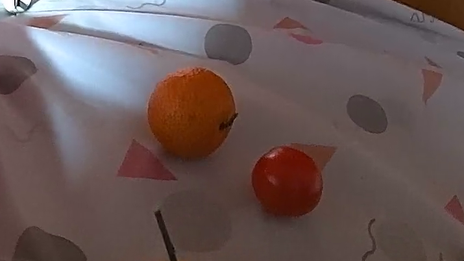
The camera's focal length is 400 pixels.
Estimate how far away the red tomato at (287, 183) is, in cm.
16.8
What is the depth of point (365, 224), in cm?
17.3
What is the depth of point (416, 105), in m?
0.252
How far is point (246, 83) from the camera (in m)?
0.231
